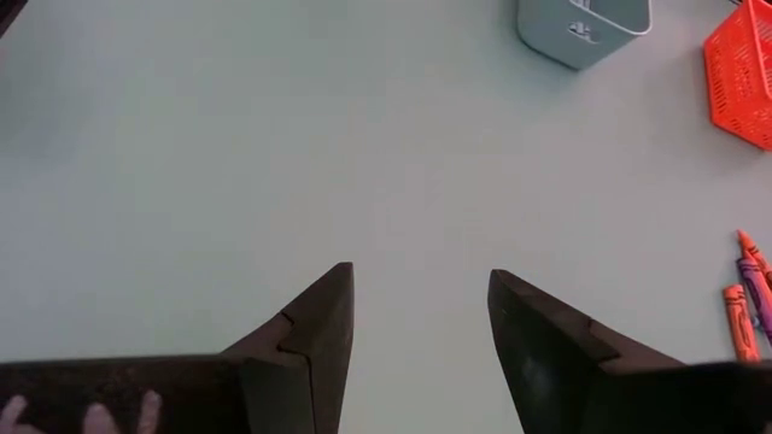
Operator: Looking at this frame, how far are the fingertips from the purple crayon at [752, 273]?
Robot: 400 mm.
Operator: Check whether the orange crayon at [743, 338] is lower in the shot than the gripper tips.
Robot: Yes.
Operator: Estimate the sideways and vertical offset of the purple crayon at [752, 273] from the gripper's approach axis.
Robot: Right by 316 mm, down by 114 mm.
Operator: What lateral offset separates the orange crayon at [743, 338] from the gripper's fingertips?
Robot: Right by 282 mm.
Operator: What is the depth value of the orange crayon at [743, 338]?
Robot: 322 mm.
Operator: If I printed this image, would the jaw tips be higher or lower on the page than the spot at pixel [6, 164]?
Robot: Lower.
